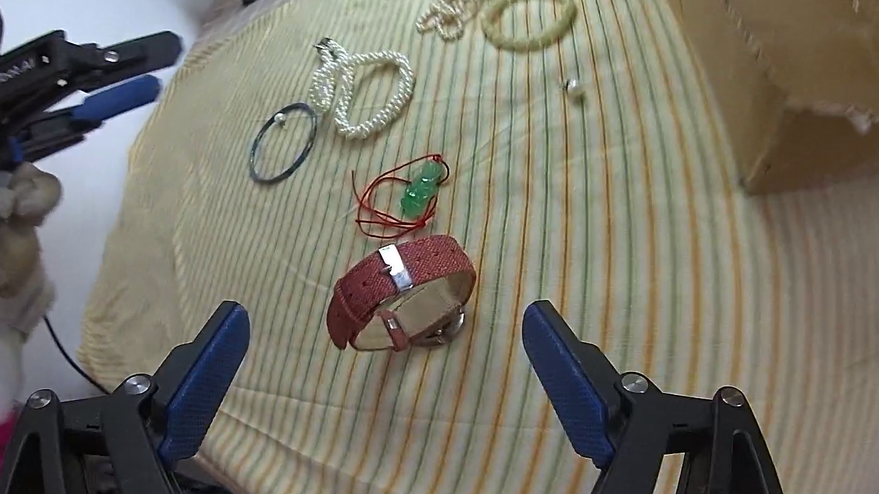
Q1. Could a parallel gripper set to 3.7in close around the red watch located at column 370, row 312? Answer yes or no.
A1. yes

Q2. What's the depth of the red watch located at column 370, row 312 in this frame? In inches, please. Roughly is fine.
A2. 5

